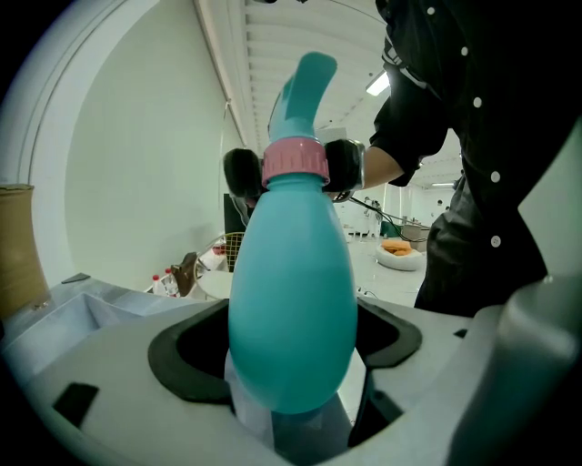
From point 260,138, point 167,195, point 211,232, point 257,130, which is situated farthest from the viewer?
point 260,138

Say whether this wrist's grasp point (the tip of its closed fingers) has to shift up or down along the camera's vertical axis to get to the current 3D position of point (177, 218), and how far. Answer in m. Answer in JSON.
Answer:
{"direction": "up", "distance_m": 0.164}

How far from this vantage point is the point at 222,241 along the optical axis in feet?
5.519

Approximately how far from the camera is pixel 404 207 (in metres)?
4.746

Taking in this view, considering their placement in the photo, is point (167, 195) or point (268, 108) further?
point (268, 108)

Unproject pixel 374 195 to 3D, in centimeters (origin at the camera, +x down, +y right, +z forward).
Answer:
(-157.5, 341.1, 508.4)

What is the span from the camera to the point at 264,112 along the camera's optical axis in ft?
7.255

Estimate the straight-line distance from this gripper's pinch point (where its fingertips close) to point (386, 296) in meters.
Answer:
2.030

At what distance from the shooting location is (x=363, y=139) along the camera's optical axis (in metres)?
2.943

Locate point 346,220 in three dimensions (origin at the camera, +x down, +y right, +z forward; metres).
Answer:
(-0.454, 1.969, 4.776)

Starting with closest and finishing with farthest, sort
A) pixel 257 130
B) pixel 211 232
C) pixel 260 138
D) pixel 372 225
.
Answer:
1. pixel 211 232
2. pixel 257 130
3. pixel 260 138
4. pixel 372 225

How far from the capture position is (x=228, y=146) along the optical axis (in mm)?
1949

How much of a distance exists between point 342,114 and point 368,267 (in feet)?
9.993

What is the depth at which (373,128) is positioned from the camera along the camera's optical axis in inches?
94.19

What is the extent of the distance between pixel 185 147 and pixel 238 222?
78.5 centimetres

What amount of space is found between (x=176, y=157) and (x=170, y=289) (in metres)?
0.914

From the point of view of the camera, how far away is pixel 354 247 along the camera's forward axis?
11.801ft

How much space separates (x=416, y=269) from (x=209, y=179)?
12.313ft

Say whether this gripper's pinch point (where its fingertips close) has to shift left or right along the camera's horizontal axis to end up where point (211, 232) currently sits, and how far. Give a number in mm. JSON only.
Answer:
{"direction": "left", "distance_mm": 1012}

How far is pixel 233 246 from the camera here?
112.8 cm

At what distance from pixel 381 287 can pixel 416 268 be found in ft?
3.636

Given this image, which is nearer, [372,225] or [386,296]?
[386,296]

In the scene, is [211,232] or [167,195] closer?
[167,195]

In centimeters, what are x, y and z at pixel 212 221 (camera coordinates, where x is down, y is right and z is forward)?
(-14.8, -101.0, 160.4)

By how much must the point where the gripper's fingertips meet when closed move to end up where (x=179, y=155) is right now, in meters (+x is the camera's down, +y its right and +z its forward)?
(-0.652, -0.866, 0.684)

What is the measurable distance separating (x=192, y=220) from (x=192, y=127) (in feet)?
2.775

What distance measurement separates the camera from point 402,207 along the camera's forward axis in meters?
4.806
